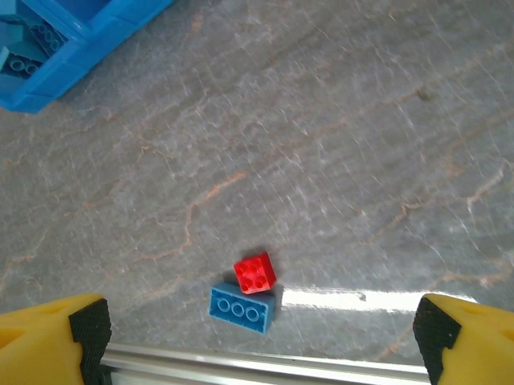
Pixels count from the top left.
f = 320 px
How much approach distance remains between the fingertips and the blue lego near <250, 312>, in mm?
The forward offset of the blue lego near <250, 312> from the gripper's fingertips along the tool axis is 160 mm.

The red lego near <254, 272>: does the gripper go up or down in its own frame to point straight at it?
In the gripper's own frame, the vertical direction toward the red lego near <254, 272> is down.

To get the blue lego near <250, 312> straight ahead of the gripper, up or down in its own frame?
To aim directly at the blue lego near <250, 312>, the end effector must shift, in its own frame, down.

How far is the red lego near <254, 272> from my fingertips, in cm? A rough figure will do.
The red lego near <254, 272> is located 22 cm from the end effector's fingertips.

